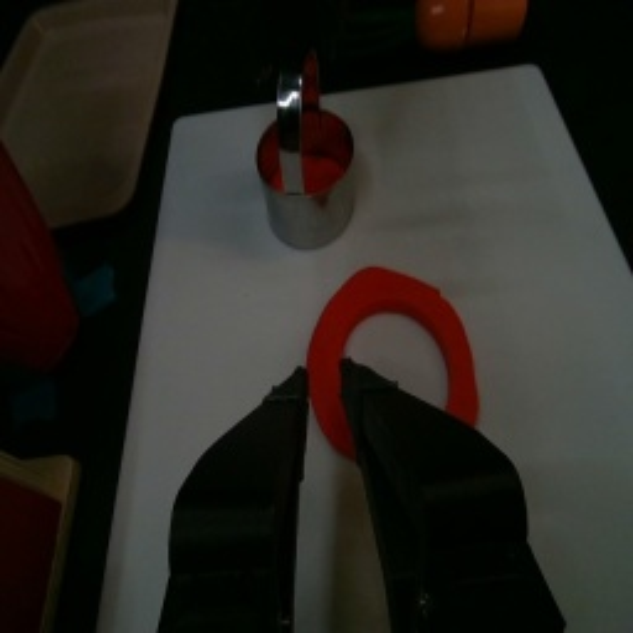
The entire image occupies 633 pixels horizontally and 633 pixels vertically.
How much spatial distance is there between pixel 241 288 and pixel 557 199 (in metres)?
0.189

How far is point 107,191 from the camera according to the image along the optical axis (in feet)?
0.878

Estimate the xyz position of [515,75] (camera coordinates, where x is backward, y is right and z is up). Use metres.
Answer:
(-0.269, 0.140, 0.128)

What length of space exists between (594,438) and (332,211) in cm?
15.2

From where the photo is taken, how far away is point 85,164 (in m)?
0.282

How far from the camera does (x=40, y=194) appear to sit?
0.275 m

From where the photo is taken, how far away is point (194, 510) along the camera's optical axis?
71 mm

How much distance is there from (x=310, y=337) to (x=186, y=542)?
0.142 metres

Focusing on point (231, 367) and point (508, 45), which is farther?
point (508, 45)

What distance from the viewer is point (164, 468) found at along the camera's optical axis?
0.619 ft

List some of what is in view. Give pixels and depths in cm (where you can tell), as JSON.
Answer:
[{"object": "orange toy", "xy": [471, 23], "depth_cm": 26.6}, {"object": "white cutting board", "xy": [508, 275], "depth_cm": 20.8}, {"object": "leftover dough ring", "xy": [396, 295]}]

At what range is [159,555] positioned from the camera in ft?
0.569

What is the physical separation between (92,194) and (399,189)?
21.0cm

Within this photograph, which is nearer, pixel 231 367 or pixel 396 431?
pixel 396 431

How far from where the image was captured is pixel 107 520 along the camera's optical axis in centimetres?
18.2

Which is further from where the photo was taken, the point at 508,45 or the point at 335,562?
the point at 508,45

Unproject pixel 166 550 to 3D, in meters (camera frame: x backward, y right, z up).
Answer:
(-0.174, -0.068, -0.079)

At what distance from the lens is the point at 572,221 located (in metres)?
0.217
